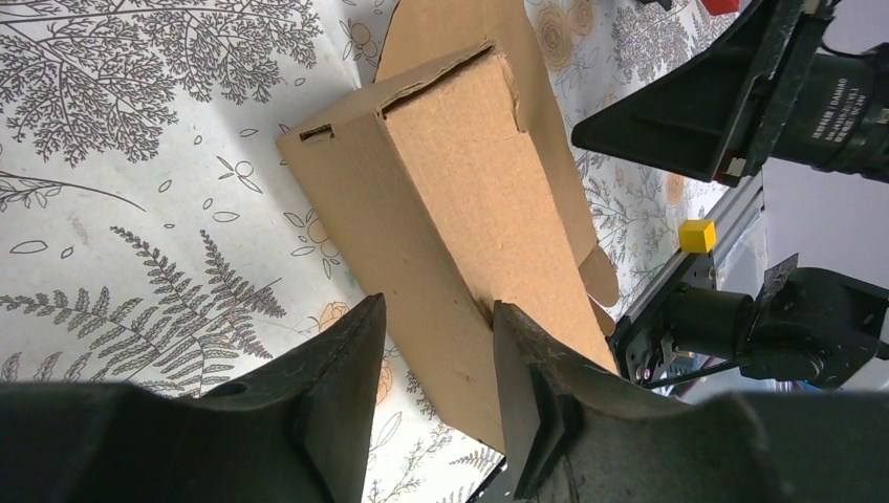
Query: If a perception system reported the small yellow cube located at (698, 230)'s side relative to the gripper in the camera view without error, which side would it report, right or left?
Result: right
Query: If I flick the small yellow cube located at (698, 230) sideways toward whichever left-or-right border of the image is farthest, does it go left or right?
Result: left
